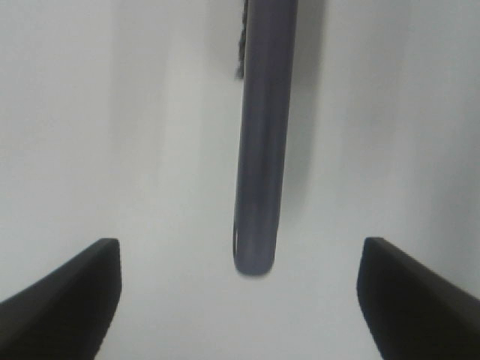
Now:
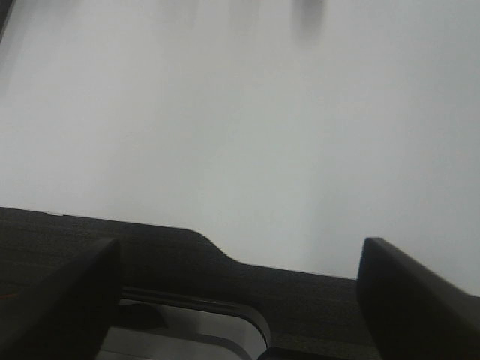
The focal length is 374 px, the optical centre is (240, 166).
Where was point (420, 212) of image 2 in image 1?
out of view
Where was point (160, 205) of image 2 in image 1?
out of view
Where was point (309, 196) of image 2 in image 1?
out of view
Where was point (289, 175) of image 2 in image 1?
out of view
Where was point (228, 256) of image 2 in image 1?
out of view
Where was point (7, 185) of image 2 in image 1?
out of view
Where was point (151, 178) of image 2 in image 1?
out of view
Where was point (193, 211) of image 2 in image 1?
out of view
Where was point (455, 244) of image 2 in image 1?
out of view
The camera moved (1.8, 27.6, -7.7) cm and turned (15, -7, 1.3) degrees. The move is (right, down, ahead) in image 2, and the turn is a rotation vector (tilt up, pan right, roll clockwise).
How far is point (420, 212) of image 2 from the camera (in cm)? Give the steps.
Same point in image 1: out of view, so can't triangulate
Depth ~ 33.9 cm
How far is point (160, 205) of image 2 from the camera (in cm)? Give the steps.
Same point in image 1: out of view, so can't triangulate
Depth ~ 37.8 cm
